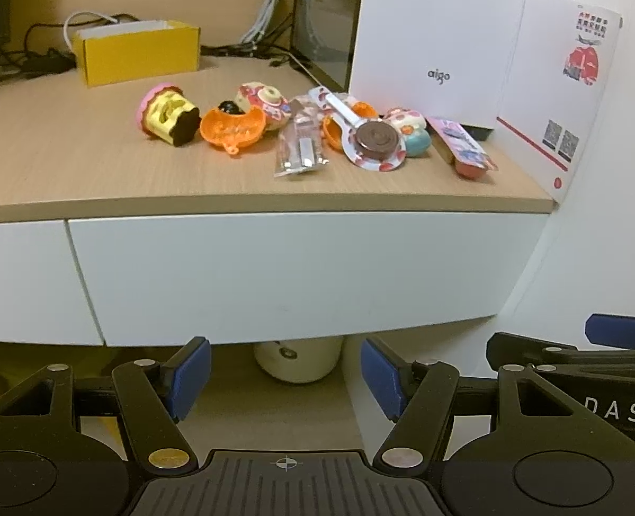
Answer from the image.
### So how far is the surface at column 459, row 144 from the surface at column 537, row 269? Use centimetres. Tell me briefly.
Roughly 16.8 centimetres in a straight line.

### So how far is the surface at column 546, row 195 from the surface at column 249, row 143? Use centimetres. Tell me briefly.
Roughly 31.5 centimetres in a straight line.

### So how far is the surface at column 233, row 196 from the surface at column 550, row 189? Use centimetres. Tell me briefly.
Roughly 33.0 centimetres in a straight line.

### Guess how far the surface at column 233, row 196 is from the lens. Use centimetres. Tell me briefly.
About 28.8 centimetres.

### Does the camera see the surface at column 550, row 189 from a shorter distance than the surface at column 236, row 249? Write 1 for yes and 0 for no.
0

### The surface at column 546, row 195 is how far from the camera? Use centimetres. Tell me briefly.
Roughly 37.0 centimetres.

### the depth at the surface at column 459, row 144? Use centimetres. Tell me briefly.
37.7 centimetres, roughly.

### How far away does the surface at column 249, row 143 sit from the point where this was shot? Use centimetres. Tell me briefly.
Close to 33.8 centimetres.

